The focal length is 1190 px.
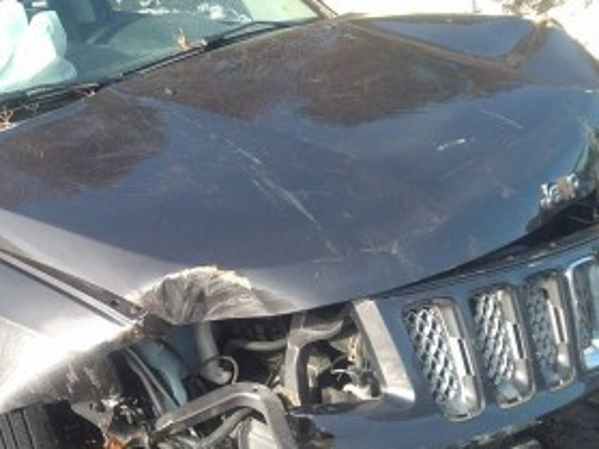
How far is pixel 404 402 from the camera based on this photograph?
2676mm

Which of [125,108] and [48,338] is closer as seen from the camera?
[48,338]

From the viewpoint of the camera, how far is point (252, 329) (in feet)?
9.61

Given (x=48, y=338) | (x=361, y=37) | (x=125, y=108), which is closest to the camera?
(x=48, y=338)

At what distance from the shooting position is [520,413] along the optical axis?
112 inches

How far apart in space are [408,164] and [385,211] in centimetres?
22

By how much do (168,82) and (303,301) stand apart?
3.70ft

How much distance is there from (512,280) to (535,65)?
3.31 feet

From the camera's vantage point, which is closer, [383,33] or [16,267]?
[16,267]

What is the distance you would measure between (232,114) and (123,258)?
720 millimetres

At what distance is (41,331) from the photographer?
8.65 ft

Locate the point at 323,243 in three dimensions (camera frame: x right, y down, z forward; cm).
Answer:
(5, 4, 271)

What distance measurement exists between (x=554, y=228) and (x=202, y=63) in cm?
116

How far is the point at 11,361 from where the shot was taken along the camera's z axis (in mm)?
2650

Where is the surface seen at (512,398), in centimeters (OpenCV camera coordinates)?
(49, 41, 286)

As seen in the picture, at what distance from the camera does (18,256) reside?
9.14 ft

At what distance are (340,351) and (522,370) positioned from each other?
43cm

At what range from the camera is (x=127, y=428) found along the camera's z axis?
271 centimetres

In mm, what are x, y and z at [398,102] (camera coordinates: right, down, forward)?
(264, -331, 3327)

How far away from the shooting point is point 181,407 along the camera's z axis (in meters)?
2.72

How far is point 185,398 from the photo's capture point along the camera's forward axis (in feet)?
9.28

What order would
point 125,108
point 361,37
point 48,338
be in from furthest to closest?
point 361,37 → point 125,108 → point 48,338

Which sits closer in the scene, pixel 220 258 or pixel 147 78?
pixel 220 258
